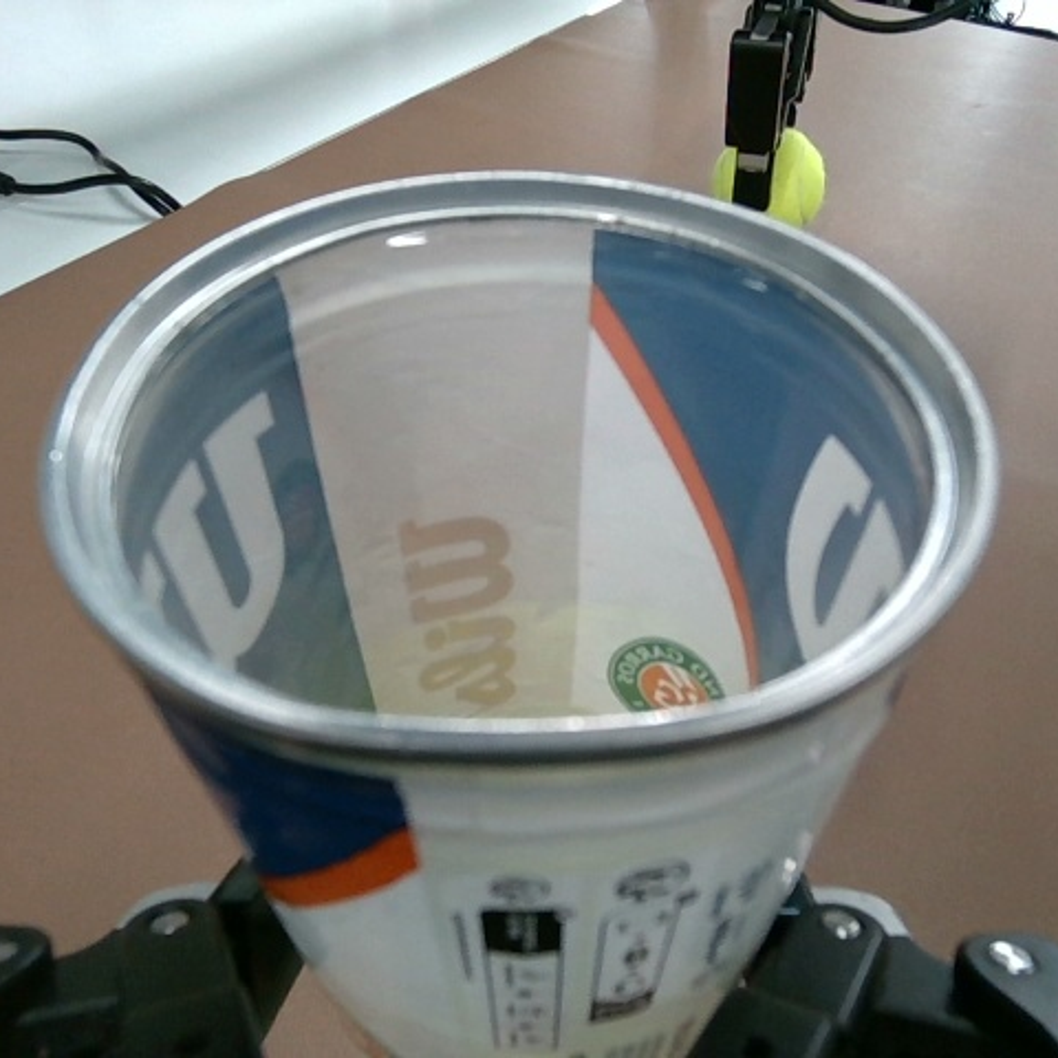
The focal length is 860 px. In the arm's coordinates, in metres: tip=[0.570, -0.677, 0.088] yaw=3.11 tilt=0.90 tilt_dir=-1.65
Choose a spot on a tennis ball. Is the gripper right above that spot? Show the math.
Tennis ball: at (799, 166)
Spot straight below the gripper: (526, 1015)
Offset right in the picture ≈ 0.140 m
Offset up in the picture ≈ 0.427 m
Picture right, in the arm's axes = (cos(yaw), sin(yaw)) = (cos(3.11), sin(3.11)) = (-1.000, 0.032)
Picture up, in the arm's axes = (-sin(yaw), cos(yaw)) = (-0.032, -1.000)
Move = offset right × picture right + offset up × picture up = 0.140 × (-1.000, 0.032) + 0.427 × (-0.032, -1.000) = (-0.154, -0.423) m
Target = tip + move = (0.570, -0.677) + (-0.154, -0.423) = (0.416, -1.100) m
Distance to move = √((-0.154)² + (-0.423)²) = 0.450 m
Lined up (within 0.02 m)? 0.450 ≥ 0.02, so no
